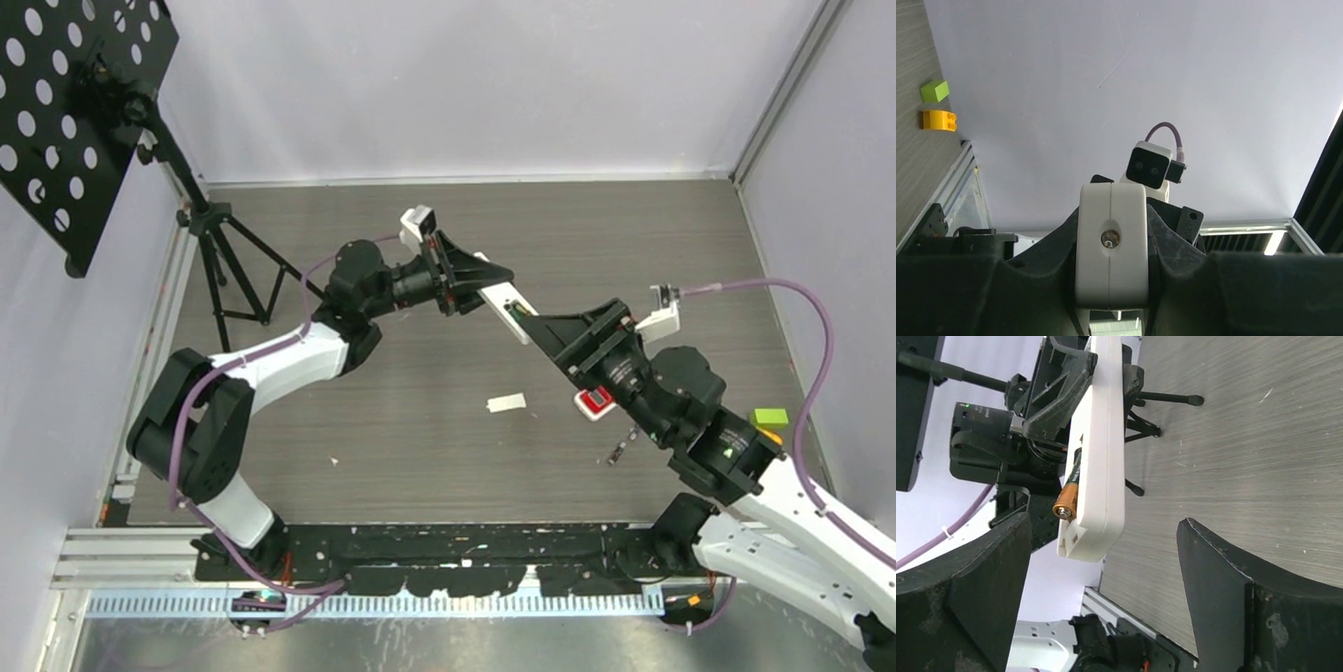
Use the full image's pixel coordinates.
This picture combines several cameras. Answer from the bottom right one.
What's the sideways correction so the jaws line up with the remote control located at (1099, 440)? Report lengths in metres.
0.002 meters to the left
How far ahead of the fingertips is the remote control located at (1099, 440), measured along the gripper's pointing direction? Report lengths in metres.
0.032 meters
